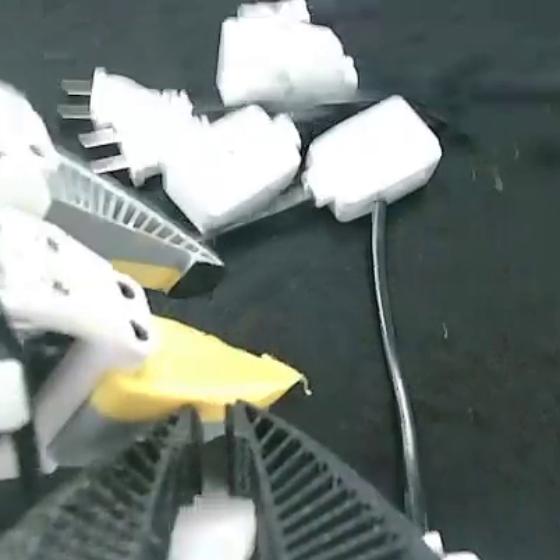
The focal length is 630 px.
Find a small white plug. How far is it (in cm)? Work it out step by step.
Pixel: (276, 61)
Edge pixels: (217, 60), (355, 67)
Size in the image = √((355 − 217)² + (67 − 60)²) = 138 px
True size ≈ 5.7 cm
Depth = focal length × true size / size in the image = 630 × 5.7 / 138 = 26.0 cm
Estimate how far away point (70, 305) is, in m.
0.102
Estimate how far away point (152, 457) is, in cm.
10.9
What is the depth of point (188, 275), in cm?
15.9
